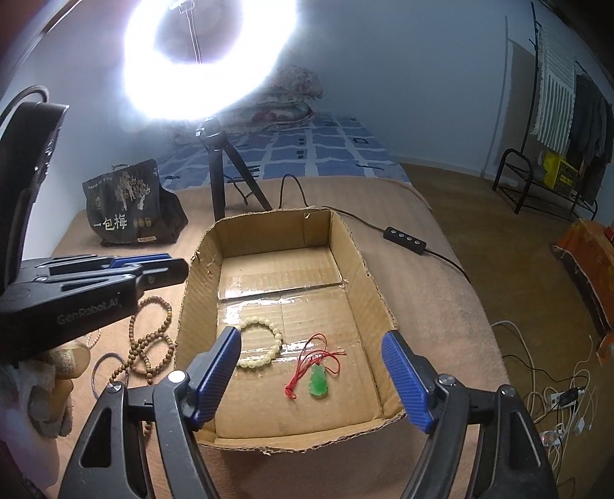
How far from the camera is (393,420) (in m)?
0.127

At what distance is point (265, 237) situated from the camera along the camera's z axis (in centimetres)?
32.0

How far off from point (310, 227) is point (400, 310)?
160 millimetres

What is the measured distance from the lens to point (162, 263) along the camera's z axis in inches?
5.42

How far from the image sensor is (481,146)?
51.56 inches

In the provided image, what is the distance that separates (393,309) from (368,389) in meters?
0.108

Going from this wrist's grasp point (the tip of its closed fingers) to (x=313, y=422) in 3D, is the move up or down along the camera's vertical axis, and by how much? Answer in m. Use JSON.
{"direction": "down", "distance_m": 0.099}

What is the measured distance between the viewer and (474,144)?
1319 mm

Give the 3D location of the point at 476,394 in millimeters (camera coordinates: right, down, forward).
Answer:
(64, 49, 64)

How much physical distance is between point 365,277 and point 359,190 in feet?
1.022

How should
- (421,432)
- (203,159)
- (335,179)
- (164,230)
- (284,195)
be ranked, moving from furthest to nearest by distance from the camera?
(203,159), (335,179), (284,195), (164,230), (421,432)

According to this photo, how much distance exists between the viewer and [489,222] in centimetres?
102.1

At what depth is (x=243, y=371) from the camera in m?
0.209

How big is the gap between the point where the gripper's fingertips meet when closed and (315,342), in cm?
11.3

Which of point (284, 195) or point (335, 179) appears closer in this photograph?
point (284, 195)

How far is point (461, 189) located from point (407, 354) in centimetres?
164.8

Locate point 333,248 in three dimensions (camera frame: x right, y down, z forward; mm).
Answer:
(34, -26, 319)

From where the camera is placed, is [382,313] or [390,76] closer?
[382,313]

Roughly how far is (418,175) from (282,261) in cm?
144.8

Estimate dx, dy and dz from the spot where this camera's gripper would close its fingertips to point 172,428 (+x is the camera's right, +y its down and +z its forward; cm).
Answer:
(-4.2, 1.2, -8.0)

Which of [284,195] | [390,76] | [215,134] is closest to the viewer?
[215,134]

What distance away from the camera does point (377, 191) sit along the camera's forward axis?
18.90 inches

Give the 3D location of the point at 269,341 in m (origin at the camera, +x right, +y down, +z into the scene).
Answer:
(-0.040, 0.078, 0.236)

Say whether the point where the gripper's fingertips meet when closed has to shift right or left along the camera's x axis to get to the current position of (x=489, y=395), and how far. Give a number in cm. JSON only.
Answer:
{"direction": "right", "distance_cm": 6.9}

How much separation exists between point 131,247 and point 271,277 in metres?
0.311

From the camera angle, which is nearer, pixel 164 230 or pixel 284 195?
pixel 164 230

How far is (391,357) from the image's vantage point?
0.335ft
